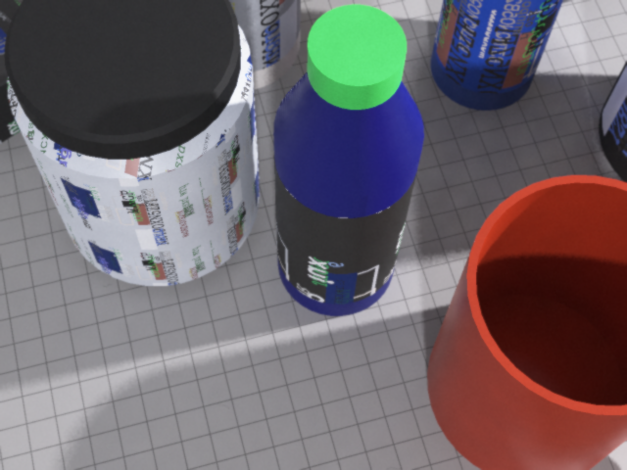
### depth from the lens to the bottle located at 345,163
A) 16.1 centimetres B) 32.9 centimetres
B) 32.9 centimetres

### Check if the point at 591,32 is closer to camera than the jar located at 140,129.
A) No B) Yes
A) No

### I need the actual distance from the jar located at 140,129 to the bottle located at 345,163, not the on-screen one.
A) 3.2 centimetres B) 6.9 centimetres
B) 6.9 centimetres

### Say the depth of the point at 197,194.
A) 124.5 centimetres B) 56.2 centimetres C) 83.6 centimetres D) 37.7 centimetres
D) 37.7 centimetres

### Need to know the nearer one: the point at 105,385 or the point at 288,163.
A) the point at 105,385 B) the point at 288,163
B) the point at 288,163

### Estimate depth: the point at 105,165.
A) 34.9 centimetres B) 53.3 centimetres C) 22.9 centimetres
A) 34.9 centimetres

